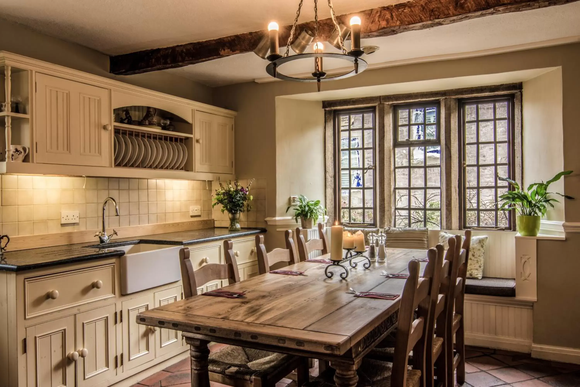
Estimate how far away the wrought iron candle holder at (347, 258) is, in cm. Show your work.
Edge pixels: (325, 275), (367, 256)
True size ≈ 28.3 cm
Size in pixels = √((367 − 325)² + (275 − 256)²) = 46 px
Focal length ≈ 440 px
Depth = focal length × true size ÷ size in pixels = 440 × 28.3 ÷ 46 = 270.7 cm
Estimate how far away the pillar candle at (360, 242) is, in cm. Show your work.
Edge pixels: (359, 230), (360, 252)
True size ≈ 13.6 cm
Size in pixels = √((360 − 359)² + (252 − 230)²) = 22 px
Depth = focal length × true size ÷ size in pixels = 440 × 13.6 ÷ 22 = 272.0 cm
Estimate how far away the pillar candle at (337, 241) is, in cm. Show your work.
Edge pixels: (336, 221), (335, 261)
True size ≈ 22.5 cm
Size in pixels = √((336 − 335)² + (261 − 221)²) = 40 px
Depth = focal length × true size ÷ size in pixels = 440 × 22.5 ÷ 40 = 247.5 cm
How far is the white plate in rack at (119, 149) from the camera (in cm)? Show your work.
Edge pixels: (117, 134), (117, 165)
True size ≈ 25.4 cm
Size in pixels = 165 − 134 = 31 px
Depth = focal length × true size ÷ size in pixels = 440 × 25.4 ÷ 31 = 360.5 cm
